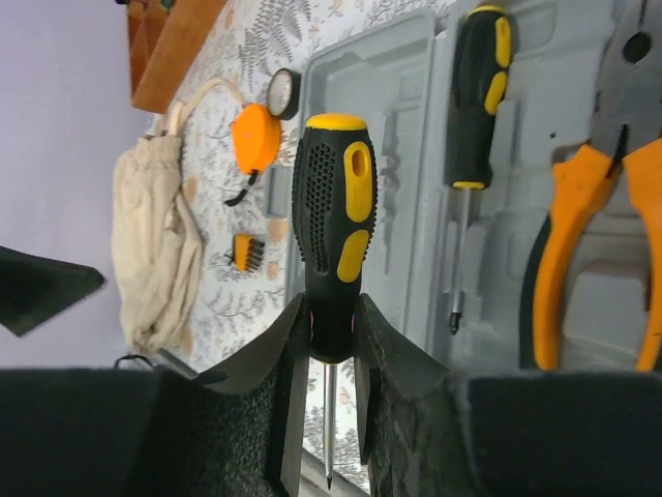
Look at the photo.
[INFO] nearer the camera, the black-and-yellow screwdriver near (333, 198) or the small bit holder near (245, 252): The black-and-yellow screwdriver
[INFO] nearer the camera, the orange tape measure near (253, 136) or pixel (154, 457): Pixel (154, 457)
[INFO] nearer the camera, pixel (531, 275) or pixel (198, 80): Pixel (531, 275)
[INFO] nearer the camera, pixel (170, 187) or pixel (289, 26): Pixel (289, 26)
